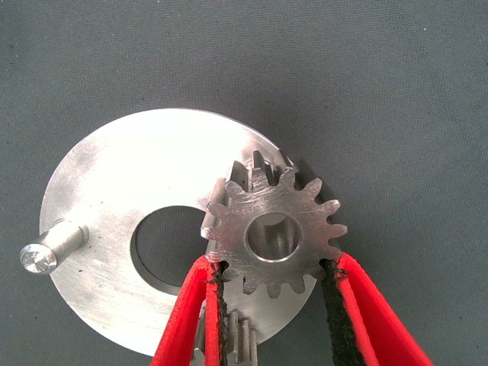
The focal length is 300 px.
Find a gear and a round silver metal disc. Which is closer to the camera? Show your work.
Gear: pixel (249, 207), depth ≈ 8.0 cm
Round silver metal disc: pixel (151, 160), depth ≈ 12.8 cm
Comparison: 8.0 < 12.8
Answer: gear
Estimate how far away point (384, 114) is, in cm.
13.2
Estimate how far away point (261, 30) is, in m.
0.121
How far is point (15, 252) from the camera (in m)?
0.150
